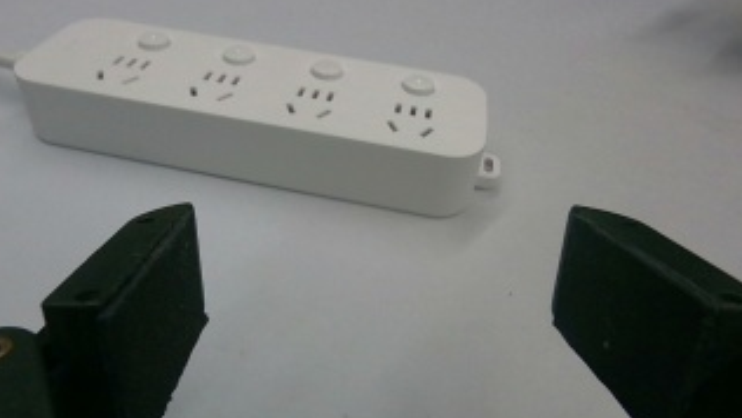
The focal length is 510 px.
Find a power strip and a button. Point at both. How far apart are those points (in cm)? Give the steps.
Power strip: at (322, 125), depth: about 20.1 cm
Button: at (327, 69), depth: about 23.0 cm
Gap across the image: about 3.3 cm
Depth gap = 23.0 - 20.1 = 2.9 cm
Total distance = sqrt(gap across the image^2 + depth gap^2) = sqrt(3.3^2 + 2.9^2) = 4.4 cm
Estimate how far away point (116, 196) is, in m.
0.212
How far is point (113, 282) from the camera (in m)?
0.075
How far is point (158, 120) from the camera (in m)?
0.210
